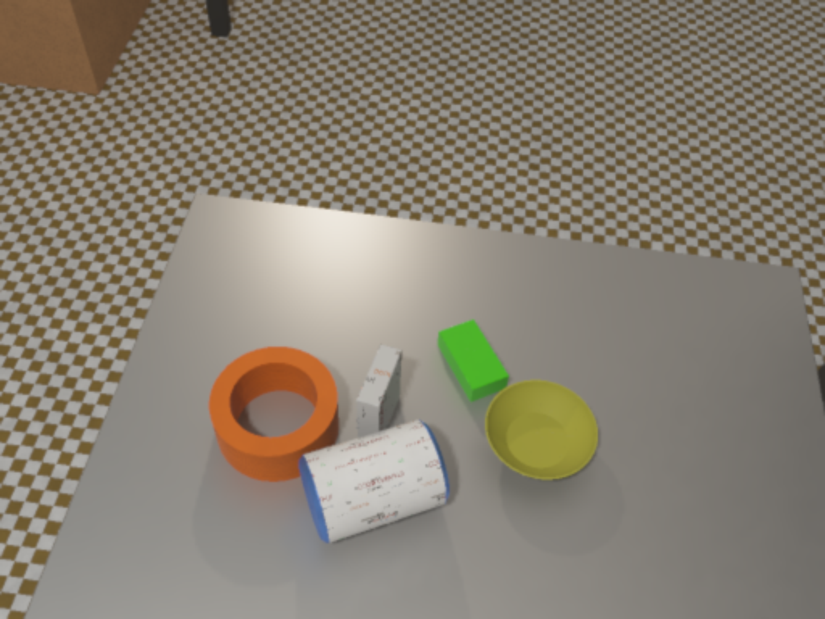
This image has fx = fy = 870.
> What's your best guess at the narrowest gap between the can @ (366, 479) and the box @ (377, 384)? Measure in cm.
0.6
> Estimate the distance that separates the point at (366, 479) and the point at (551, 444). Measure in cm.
19.0
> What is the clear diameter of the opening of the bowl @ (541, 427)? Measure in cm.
9.7
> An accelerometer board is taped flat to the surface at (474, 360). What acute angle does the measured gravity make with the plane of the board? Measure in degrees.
90
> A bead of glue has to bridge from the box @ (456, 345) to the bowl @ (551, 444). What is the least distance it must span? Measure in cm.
1.4
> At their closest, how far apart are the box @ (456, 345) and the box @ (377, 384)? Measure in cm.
5.8
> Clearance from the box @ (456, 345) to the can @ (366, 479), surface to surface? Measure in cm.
7.0
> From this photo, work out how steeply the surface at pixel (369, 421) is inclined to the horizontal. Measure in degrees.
90
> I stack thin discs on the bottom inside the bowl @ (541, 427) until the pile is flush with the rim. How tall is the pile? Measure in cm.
2.2
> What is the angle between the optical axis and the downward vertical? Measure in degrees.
37
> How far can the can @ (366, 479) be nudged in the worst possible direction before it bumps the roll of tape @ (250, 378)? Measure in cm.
0.5
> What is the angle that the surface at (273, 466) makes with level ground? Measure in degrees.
90
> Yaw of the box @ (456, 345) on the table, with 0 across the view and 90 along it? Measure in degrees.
65
